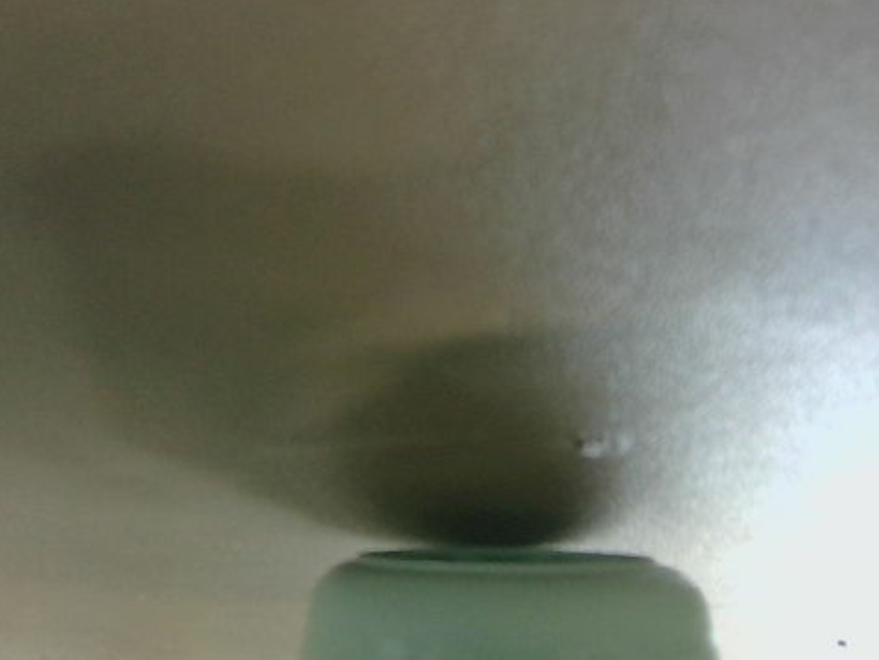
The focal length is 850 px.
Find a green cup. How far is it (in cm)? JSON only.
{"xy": [404, 622], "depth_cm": 10.0}
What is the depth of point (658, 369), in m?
0.091
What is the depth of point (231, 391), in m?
0.098
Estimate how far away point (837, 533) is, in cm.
13.6
